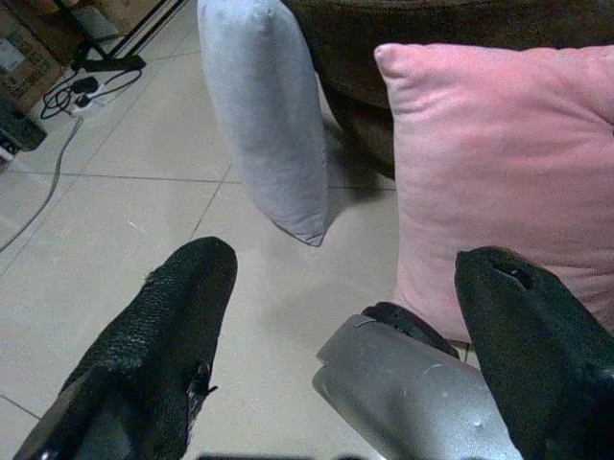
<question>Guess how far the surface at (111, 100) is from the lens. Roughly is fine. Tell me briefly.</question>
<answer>The surface at (111, 100) sits about 1344 millimetres away.</answer>
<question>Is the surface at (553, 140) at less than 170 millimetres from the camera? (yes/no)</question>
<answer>no</answer>
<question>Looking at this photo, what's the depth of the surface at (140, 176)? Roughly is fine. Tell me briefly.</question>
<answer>It's 1016 millimetres away.</answer>
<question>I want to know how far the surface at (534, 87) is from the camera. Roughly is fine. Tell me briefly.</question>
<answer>About 290 millimetres from the camera.</answer>
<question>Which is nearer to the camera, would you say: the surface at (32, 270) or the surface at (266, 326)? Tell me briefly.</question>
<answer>the surface at (266, 326)</answer>
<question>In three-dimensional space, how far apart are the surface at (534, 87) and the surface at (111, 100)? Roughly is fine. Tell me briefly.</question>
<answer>Approximately 1404 millimetres.</answer>
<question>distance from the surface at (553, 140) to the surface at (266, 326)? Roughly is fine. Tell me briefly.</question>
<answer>About 503 millimetres apart.</answer>
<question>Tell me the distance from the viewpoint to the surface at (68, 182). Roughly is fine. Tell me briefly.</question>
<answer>1136 millimetres or so.</answer>
